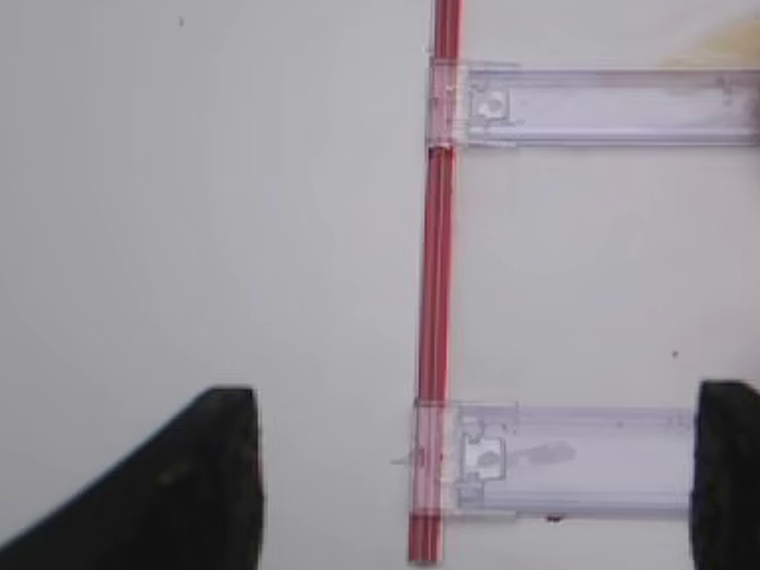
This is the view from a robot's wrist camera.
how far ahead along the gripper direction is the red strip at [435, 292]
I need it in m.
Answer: Around 0.225 metres forward.
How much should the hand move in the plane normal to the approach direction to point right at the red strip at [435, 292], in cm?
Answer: You'd move 1.2 centimetres to the left and 8.4 centimetres down.
